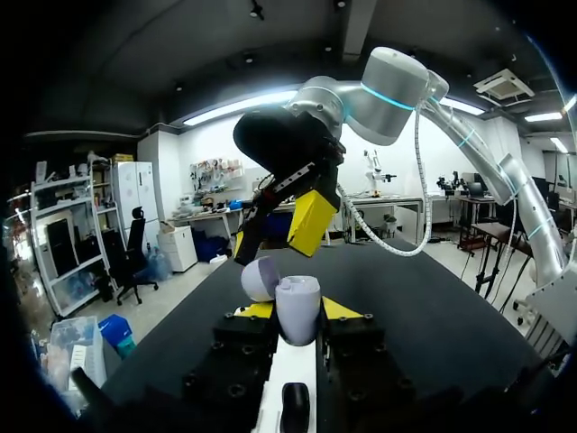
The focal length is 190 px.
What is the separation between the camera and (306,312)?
0.089 meters

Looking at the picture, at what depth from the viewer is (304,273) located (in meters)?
0.512

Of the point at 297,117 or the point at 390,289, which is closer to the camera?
the point at 297,117

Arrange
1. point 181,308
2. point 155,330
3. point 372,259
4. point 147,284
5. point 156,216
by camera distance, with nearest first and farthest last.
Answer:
point 155,330, point 181,308, point 372,259, point 147,284, point 156,216

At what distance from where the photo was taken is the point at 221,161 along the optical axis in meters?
3.113

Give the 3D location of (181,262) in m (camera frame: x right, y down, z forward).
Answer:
(-1.721, 0.501, 2.308)

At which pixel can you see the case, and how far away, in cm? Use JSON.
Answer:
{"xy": [298, 308], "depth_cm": 8.8}

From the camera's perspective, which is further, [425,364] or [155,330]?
[155,330]

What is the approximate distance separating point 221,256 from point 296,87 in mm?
2712

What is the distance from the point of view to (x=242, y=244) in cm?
19.3

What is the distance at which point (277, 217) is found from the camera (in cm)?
288.2

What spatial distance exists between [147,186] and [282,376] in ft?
12.013

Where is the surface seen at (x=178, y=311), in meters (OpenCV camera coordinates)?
(-0.290, 0.198, 0.345)

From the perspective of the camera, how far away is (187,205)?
118.10 inches

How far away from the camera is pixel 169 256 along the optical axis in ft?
7.428

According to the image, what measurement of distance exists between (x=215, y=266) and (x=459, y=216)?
4333 millimetres

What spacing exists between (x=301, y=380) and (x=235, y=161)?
340.5 centimetres

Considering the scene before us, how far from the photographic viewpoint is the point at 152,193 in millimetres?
2640
